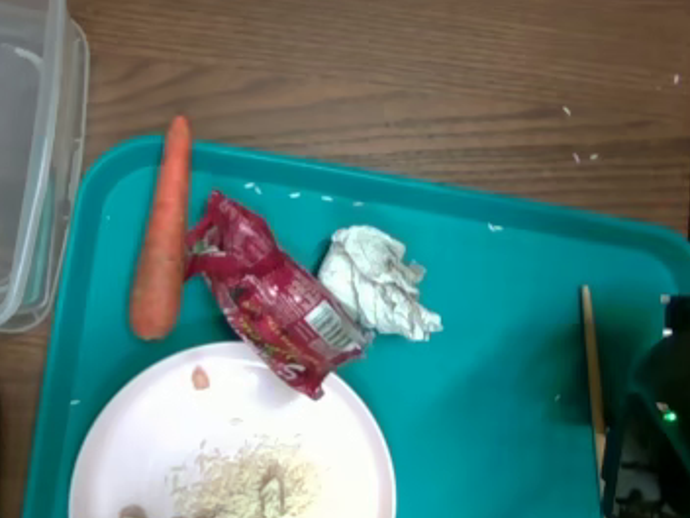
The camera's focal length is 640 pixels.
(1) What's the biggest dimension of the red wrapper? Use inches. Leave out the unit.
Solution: 4.5
